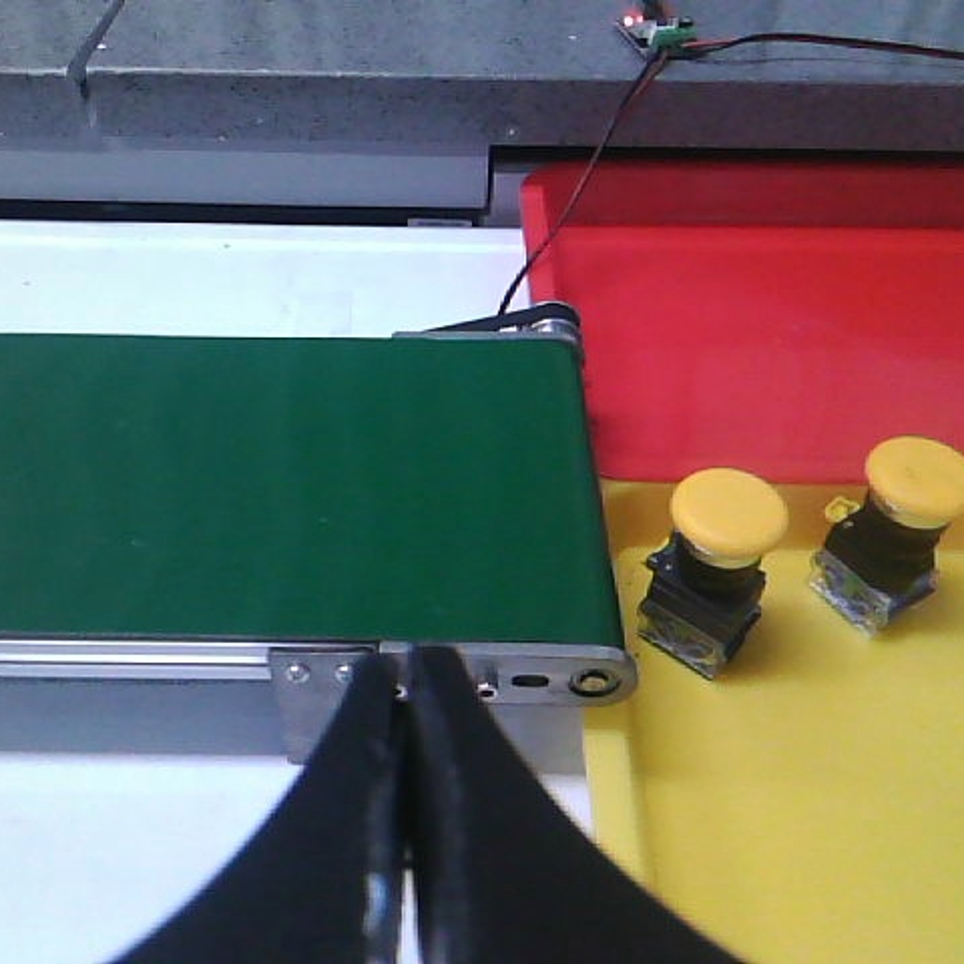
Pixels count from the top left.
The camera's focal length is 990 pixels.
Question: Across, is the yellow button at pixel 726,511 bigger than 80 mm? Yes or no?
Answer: no

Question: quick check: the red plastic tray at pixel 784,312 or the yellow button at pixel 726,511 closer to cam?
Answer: the yellow button

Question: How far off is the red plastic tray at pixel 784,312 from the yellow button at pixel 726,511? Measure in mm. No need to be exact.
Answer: 244 mm

